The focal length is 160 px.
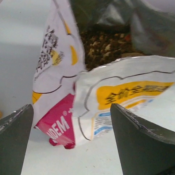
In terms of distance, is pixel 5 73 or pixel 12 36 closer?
pixel 5 73

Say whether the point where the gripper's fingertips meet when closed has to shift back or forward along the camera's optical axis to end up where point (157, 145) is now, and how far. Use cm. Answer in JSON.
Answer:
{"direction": "back", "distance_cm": 7.6}

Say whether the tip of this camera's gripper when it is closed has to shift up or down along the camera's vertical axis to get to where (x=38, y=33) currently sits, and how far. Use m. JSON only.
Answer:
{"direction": "up", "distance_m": 0.207}

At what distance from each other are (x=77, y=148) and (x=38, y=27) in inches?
16.98

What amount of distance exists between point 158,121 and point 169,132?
1.226ft

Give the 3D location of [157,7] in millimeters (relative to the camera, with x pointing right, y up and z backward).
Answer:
(283, 327, -668)

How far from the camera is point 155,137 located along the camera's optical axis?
0.248 ft

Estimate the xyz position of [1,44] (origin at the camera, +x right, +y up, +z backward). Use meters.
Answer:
(-0.289, 0.145, -0.496)

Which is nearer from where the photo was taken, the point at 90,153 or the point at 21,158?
the point at 21,158

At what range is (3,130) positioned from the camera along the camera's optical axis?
0.083 meters

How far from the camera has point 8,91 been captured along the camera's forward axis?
0.417 meters

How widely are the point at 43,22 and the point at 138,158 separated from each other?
578mm

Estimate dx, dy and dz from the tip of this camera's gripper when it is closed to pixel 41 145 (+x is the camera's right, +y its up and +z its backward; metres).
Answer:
(-0.093, -0.119, -0.212)

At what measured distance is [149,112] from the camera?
0.434 m

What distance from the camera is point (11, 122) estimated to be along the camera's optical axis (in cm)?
9.4

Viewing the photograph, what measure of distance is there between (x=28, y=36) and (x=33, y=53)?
0.268 ft

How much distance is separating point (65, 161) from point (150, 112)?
254mm

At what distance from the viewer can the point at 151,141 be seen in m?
0.079

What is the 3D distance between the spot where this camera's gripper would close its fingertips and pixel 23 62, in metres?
0.382

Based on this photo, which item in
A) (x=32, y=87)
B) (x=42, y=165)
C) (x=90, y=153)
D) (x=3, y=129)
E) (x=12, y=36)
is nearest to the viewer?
(x=3, y=129)

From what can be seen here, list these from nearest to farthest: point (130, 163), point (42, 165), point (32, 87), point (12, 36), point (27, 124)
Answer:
point (130, 163)
point (27, 124)
point (42, 165)
point (32, 87)
point (12, 36)

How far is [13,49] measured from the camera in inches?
19.28

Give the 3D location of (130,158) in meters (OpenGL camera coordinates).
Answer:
(0.028, -0.047, -0.105)

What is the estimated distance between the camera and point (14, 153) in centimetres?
10.0

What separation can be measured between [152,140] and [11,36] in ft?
1.849

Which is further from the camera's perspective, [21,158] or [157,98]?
[157,98]

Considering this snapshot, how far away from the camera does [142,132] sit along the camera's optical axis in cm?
8.7
